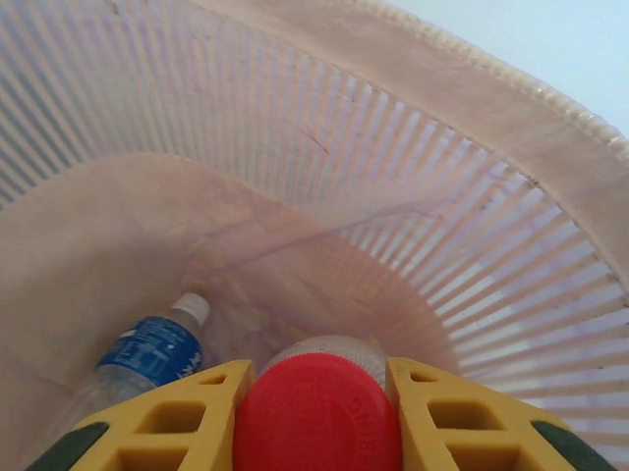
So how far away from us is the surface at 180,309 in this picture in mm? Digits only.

305

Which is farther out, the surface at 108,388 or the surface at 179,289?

surface at 179,289

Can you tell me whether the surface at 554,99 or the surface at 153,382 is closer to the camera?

surface at 554,99

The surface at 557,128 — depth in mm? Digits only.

108

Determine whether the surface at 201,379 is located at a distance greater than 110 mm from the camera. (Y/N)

N

